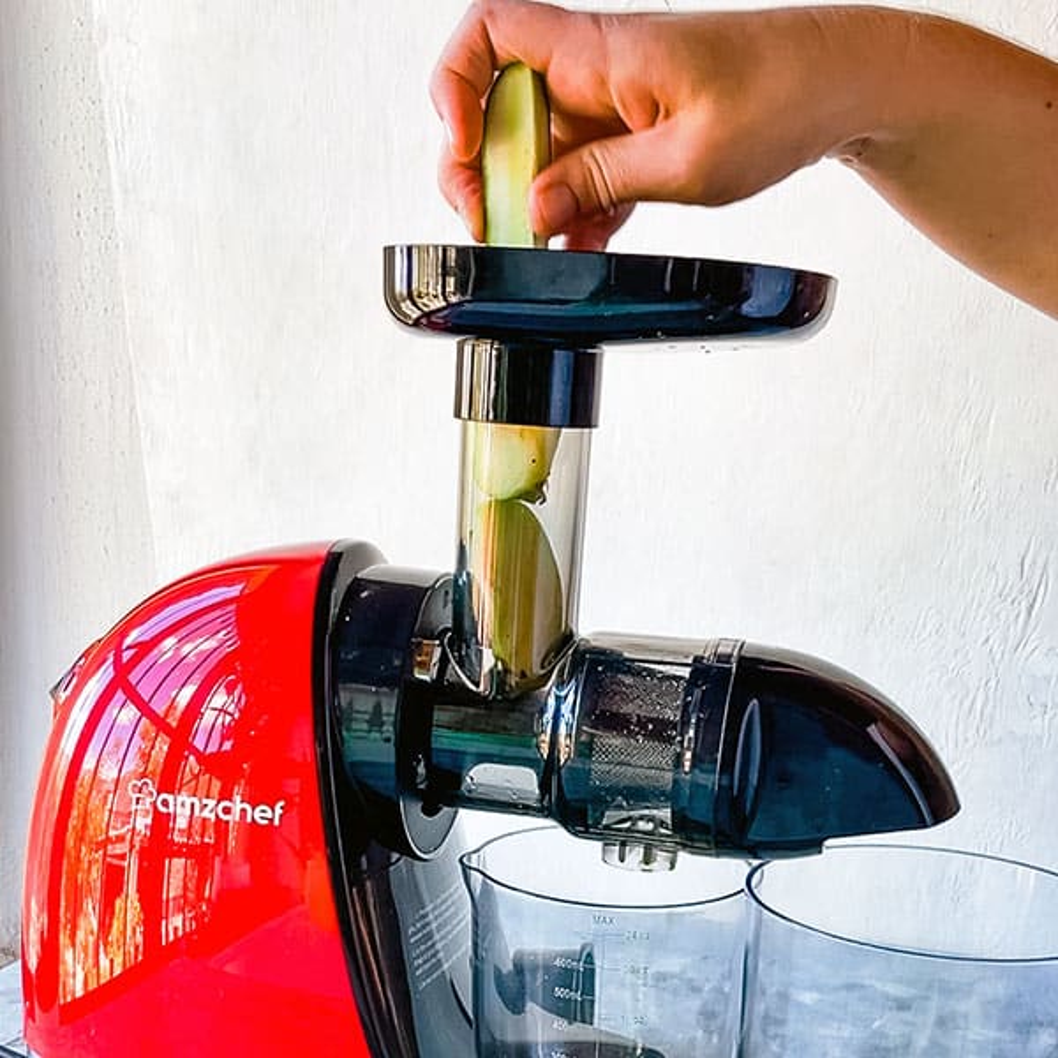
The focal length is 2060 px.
How wide does the green vegetable chunk seen at (514, 154) measure? Answer in cm.
=> 2.6
How long would the juicer hopper lid seen at (596, 295) be if I held it up to a ruler? Answer in cm.
=> 16.0
Before the grasp: does the transparent chute tube seen at (517, 554) fit within a 10 centimeters grip aperture?
=> yes
Depth to the juicer hopper lid seen at (596, 295), please. Answer in cm.
=> 73.3
The red juicer seen at (418, 718) length? Answer in cm.
=> 42.6
